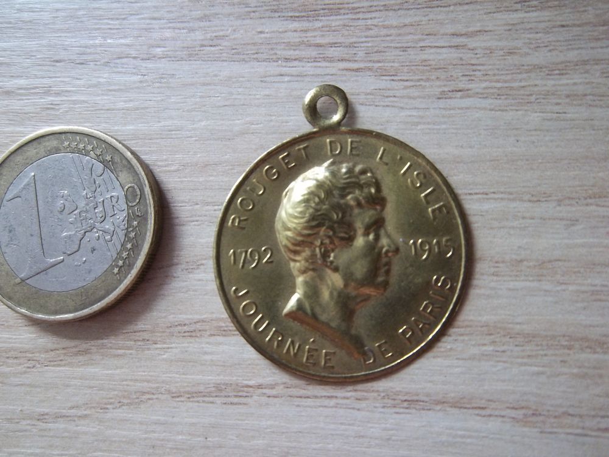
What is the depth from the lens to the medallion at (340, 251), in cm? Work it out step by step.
Opposite edges: (420, 153), (260, 354)
Real span across the view ~ 2.9 cm
Span in pixels = sqrt((420 - 260)**2 + (354 - 153)**2) = 257 px
Focal length ~ 490 px
Depth = focal length * real span / span in pixels = 490 * 2.9 / 257 = 5.5 cm
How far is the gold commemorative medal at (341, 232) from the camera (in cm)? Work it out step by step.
Opposite edges: (421, 152), (261, 354)
Real span across the view ~ 2.9 cm
Span in pixels = sqrt((421 - 261)**2 + (354 - 152)**2) = 258 px
Depth = focal length * real span / span in pixels = 490 * 2.9 / 258 = 5.5 cm
